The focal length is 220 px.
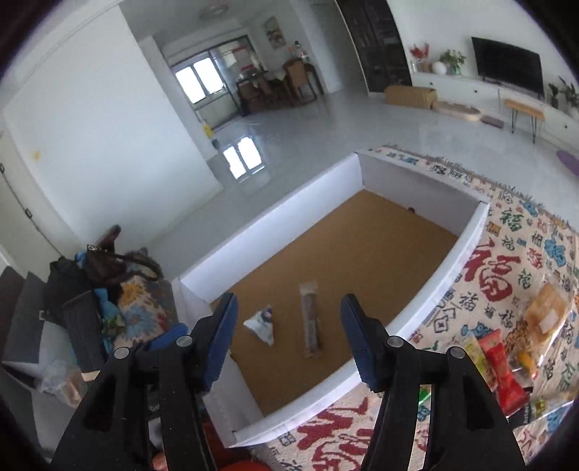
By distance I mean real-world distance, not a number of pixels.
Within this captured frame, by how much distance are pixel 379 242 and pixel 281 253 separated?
0.20 meters

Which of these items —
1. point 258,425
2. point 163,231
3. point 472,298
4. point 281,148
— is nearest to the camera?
point 258,425

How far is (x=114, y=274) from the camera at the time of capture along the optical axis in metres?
0.77

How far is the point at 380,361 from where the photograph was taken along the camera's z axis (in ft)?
0.22

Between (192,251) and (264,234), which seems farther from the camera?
(192,251)

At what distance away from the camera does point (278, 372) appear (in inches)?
11.49

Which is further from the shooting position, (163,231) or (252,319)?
(163,231)

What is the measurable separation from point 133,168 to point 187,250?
2.713ft

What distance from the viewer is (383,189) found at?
0.45 m

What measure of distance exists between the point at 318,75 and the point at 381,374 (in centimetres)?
435.8

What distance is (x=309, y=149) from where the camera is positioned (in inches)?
80.96

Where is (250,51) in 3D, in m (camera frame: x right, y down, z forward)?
(-0.812, -4.296, 3.711)

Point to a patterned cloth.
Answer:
(507, 254)

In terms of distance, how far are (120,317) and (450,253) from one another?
92.1 cm

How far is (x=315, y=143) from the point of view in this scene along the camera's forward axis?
2.11 m

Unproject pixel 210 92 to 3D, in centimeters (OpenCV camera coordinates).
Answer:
(-165.4, -322.4, 390.5)

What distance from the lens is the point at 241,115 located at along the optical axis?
438.1 cm

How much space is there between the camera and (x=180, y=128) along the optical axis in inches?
60.83
